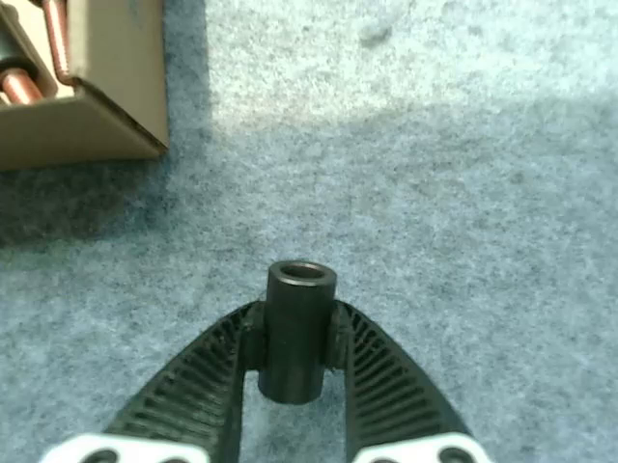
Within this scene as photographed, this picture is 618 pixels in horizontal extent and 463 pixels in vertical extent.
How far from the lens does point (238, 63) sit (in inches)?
6.22

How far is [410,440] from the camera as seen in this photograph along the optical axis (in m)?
0.08

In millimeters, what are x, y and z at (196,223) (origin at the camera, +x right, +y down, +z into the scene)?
(-43, -3, 151)

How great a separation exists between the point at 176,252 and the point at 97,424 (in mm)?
61

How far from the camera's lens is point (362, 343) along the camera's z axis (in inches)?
4.24

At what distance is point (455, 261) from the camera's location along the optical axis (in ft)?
0.48

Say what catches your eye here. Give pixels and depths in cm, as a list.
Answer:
- sleeve [295, 341]: 11.4 cm

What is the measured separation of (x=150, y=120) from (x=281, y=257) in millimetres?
61

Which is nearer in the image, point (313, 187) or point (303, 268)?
point (303, 268)

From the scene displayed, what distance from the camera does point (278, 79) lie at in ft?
0.51

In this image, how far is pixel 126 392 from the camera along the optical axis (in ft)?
0.47

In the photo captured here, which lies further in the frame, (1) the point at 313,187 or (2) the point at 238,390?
(1) the point at 313,187

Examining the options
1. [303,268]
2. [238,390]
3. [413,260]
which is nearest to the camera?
[238,390]

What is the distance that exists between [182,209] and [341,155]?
59 mm

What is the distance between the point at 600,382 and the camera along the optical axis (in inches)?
5.46

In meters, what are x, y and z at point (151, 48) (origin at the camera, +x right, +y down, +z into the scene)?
(-0.056, -0.061, 0.146)

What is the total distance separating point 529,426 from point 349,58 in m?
0.14

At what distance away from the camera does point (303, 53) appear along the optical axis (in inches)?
6.20
